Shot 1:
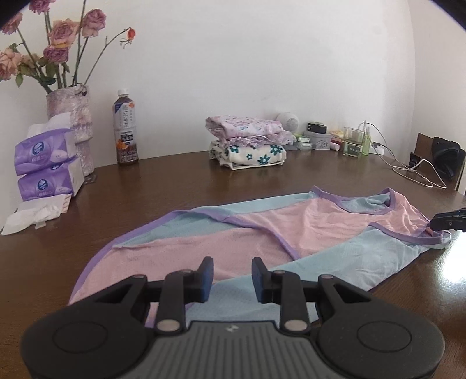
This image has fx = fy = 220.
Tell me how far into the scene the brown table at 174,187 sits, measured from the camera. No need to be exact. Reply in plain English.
About 16 inches from the camera.
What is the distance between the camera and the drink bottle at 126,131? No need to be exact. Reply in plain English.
Approximately 19 inches.
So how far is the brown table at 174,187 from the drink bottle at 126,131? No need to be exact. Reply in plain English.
Around 10 inches, point to point.
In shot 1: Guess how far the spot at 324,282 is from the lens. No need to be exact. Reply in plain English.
Somewhere near 3 inches.
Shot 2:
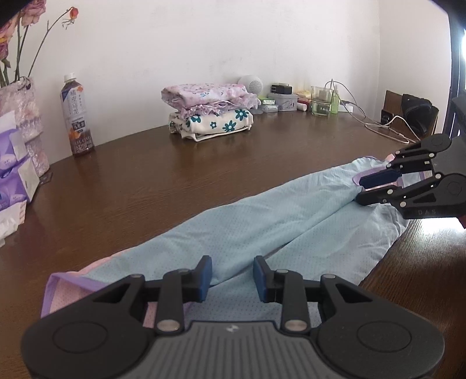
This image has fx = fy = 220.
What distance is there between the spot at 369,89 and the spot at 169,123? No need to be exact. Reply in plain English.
The distance is about 56 inches.
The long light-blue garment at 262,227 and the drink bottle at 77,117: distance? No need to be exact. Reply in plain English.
Estimated: 19 inches.
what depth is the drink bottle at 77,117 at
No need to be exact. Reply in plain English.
About 15 inches from the camera.
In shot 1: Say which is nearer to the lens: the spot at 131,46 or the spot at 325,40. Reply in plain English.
The spot at 131,46 is closer to the camera.
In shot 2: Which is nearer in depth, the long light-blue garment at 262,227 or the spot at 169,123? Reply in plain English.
The nearer one is the long light-blue garment at 262,227.
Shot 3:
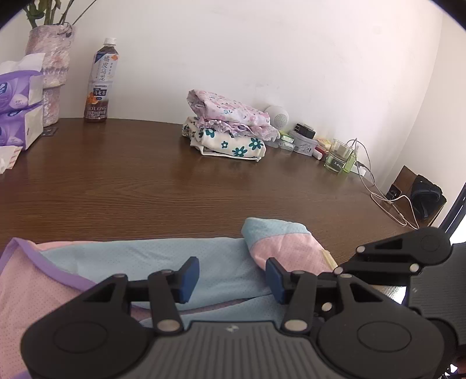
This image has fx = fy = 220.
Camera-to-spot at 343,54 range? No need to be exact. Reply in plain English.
Roughly 24 inches.
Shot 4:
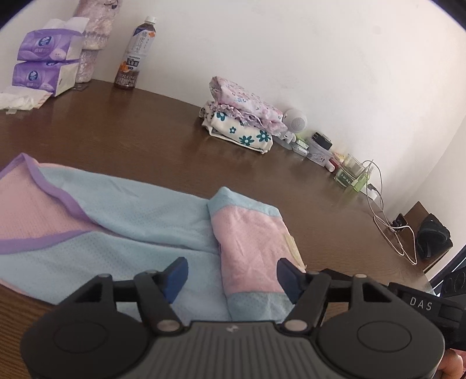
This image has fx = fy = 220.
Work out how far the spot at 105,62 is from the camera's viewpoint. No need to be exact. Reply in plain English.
About 16 inches from the camera.
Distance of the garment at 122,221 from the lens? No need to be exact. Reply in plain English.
Looks like 7 inches.
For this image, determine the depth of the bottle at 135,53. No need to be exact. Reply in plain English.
15 inches, roughly.
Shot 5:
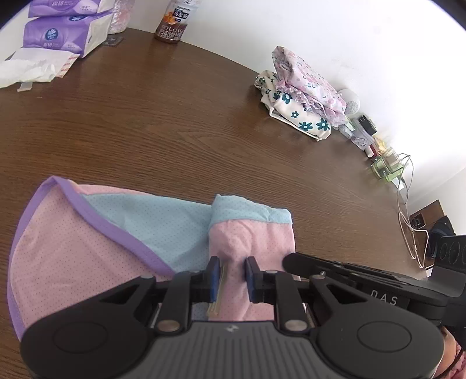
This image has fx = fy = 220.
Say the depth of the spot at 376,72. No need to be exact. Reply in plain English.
Roughly 18 inches from the viewpoint.
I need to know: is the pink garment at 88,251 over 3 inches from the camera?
Yes.
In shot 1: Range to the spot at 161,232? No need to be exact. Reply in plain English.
Approximately 10 inches.
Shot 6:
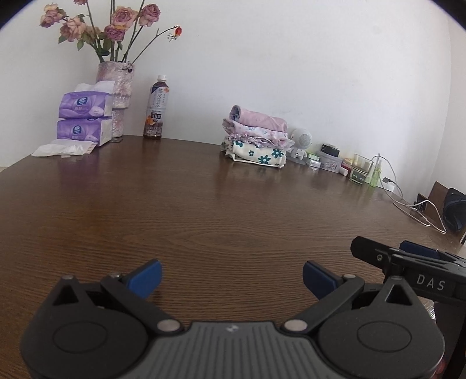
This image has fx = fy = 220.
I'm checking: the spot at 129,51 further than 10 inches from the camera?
Yes.
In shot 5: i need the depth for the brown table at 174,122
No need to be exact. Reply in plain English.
It's about 10 inches away.
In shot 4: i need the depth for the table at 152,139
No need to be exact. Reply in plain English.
Its depth is about 13 inches.
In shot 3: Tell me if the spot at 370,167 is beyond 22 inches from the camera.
Yes.
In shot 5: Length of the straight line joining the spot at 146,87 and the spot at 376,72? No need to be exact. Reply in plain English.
Somewhere around 26 inches.
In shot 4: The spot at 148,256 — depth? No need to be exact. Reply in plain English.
Somewhere near 7 inches.
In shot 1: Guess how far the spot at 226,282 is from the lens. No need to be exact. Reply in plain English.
It's 7 inches away.
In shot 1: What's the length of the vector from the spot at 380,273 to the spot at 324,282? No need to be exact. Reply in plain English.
About 6 inches apart.
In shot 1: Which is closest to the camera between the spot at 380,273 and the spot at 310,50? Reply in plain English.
The spot at 380,273.
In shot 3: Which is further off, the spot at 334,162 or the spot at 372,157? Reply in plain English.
The spot at 372,157 is further.
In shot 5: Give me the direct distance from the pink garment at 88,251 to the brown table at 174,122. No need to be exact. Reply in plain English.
Looks like 7 inches.
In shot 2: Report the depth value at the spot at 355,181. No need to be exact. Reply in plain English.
Roughly 11 inches from the viewpoint.
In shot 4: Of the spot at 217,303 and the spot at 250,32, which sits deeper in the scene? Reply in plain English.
I'd go with the spot at 250,32.
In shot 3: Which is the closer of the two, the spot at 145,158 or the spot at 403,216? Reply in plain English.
It's the spot at 145,158.
